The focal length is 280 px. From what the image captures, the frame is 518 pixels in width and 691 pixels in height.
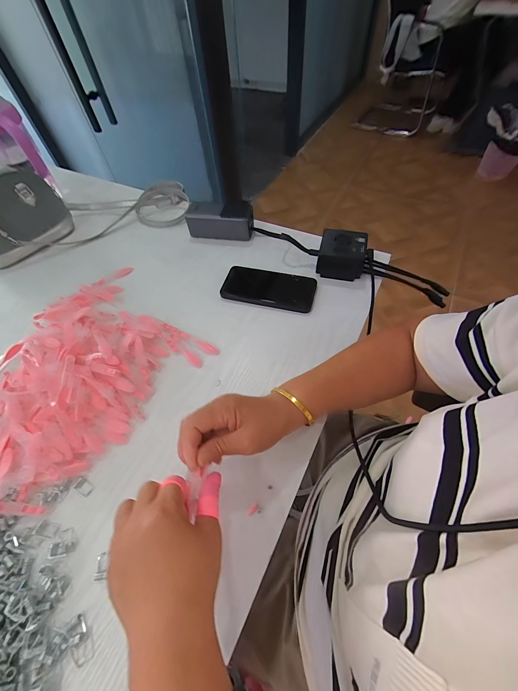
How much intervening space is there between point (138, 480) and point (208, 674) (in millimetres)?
208

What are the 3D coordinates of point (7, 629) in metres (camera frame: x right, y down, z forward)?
(-0.231, 0.260, 0.254)

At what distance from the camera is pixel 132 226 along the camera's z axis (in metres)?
0.61

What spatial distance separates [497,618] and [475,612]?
1.0 centimetres

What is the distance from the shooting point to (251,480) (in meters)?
0.32

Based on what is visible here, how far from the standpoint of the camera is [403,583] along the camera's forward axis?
19.7cm

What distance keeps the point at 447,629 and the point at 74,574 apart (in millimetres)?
334

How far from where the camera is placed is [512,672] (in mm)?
140

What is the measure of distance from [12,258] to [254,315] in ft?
1.71

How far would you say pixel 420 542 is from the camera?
8.16 inches

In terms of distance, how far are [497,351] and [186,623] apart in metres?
0.31

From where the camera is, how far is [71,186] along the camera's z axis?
734mm

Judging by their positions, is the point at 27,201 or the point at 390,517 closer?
the point at 390,517

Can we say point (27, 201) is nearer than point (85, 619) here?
No

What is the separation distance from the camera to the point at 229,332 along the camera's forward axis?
45.0 centimetres

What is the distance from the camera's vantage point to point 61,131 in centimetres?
199.4

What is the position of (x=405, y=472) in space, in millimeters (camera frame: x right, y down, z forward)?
(139, 122, 264)

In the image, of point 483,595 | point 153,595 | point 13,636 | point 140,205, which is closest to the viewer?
point 483,595

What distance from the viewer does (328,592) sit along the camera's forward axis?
0.972ft

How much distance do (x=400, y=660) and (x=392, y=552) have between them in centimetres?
5.9

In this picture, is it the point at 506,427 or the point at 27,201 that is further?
the point at 27,201

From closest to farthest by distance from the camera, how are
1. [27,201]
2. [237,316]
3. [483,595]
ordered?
[483,595]
[237,316]
[27,201]

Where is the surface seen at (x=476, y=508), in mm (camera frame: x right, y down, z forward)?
(148, 111, 188)
